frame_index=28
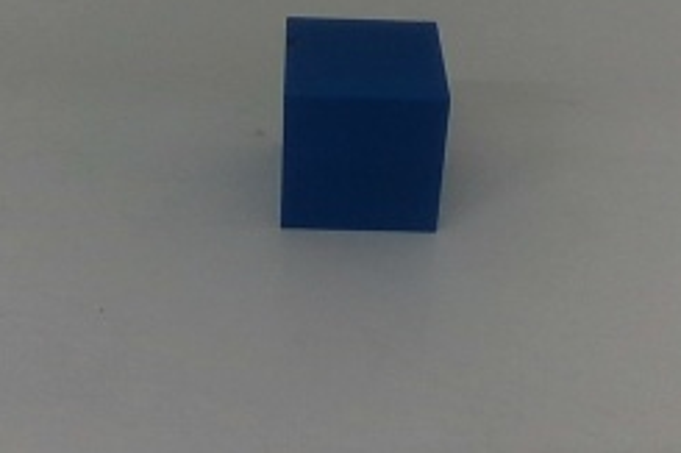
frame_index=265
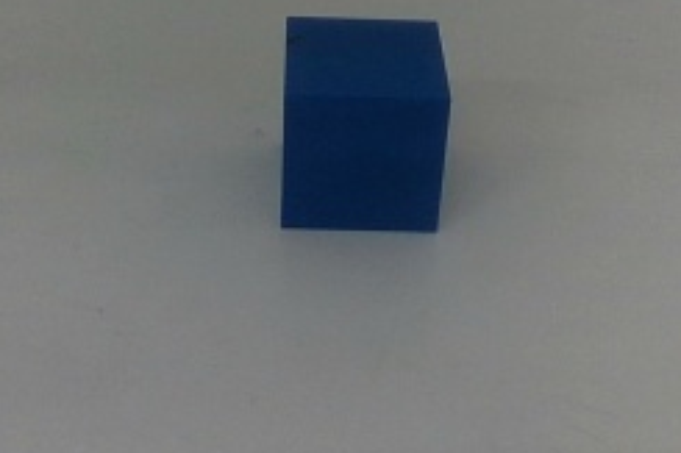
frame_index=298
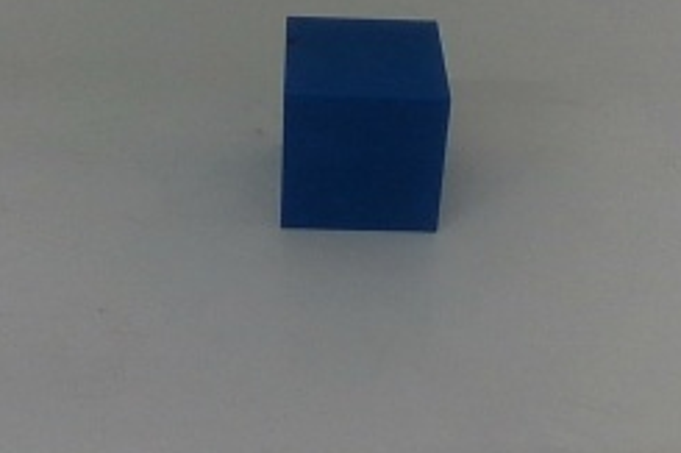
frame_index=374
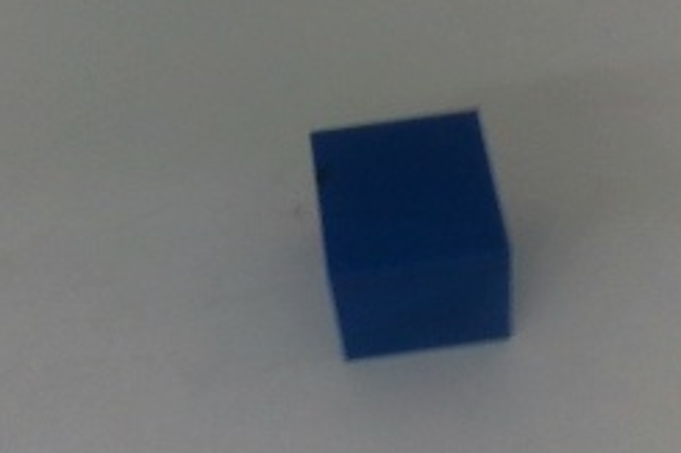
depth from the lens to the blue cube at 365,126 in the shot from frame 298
About 0.380 metres
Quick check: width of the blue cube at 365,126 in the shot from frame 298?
About 0.050 metres
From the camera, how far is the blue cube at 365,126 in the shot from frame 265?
About 0.380 metres
